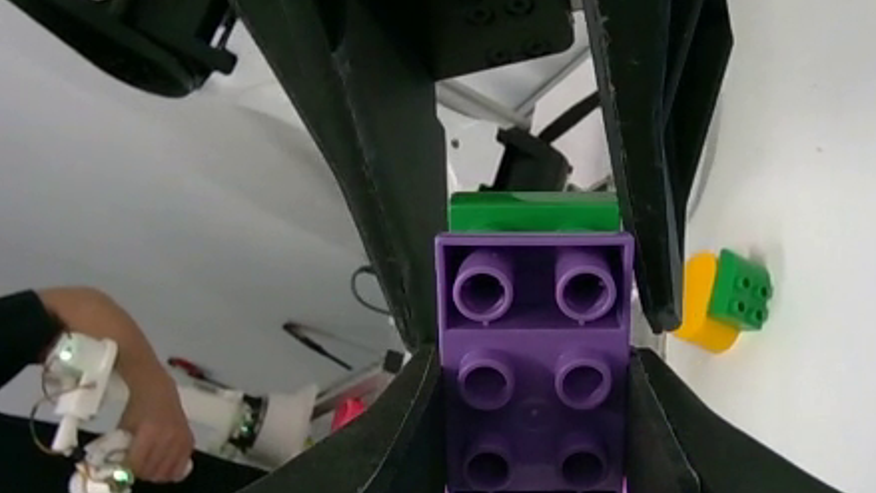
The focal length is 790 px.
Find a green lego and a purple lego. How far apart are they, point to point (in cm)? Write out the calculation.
Green lego: pixel (535, 212), depth ≈ 13.8 cm
Purple lego: pixel (531, 306), depth ≈ 13.0 cm
Difference in the image plane ≈ 1.6 cm
Depth difference = 13.8 - 13.0 = 0.8 cm
Distance = √(difference in the image plane² + depth difference²) = √(1.6² + 0.8²) = 1.8 cm
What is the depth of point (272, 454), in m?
1.18
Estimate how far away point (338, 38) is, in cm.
14.6
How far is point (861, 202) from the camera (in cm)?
47.6
